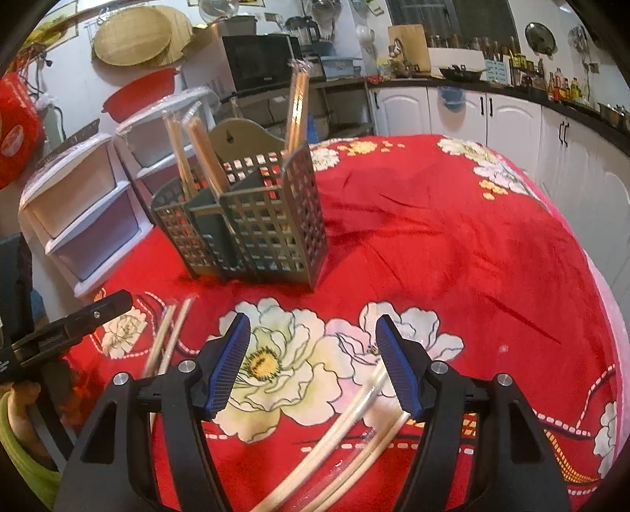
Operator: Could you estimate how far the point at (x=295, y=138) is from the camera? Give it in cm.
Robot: It's 19.3 cm away.
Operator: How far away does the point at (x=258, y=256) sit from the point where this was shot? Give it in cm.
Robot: Close to 23.2 cm.
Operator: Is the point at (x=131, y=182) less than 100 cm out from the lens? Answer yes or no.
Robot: yes
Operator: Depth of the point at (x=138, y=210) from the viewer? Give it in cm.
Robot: The camera is 61.4 cm from the point at (x=138, y=210).
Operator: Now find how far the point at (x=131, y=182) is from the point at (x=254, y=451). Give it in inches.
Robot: 30.7 in
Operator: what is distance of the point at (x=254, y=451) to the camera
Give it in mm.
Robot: Maybe 124 mm.
